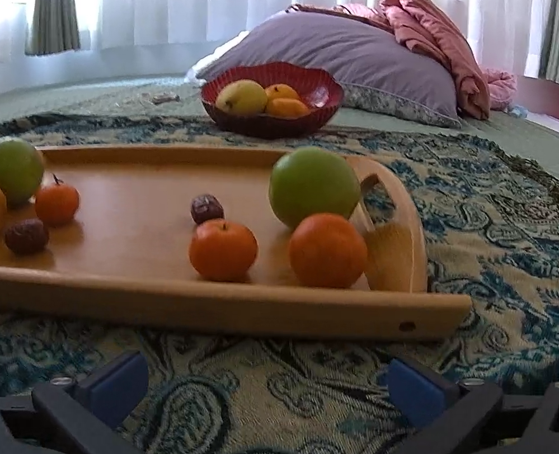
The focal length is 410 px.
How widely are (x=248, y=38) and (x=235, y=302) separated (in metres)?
1.055

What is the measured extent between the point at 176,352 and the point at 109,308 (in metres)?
0.039

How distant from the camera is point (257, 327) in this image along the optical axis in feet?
0.611

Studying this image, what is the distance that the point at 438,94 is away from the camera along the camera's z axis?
0.859 meters

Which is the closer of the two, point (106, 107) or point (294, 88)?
point (294, 88)

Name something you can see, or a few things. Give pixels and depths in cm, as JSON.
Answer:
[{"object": "green apples", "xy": [314, 186], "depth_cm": 25.2}]

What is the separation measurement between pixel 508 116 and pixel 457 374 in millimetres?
1287

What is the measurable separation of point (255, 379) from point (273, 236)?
0.120 meters

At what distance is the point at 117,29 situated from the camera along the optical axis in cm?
161.9

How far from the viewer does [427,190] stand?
384mm

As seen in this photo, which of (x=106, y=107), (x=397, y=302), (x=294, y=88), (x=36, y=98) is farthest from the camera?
(x=36, y=98)

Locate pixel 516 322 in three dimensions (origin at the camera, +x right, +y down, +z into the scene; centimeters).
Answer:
(13.2, 5.1, 20.1)

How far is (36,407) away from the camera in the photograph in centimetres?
7.2

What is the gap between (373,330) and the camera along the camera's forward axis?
0.609 ft

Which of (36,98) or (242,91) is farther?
(36,98)

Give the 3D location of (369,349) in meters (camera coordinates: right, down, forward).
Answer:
(0.042, 0.057, 0.186)

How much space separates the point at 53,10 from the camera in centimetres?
141.4

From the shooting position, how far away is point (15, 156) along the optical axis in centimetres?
27.8
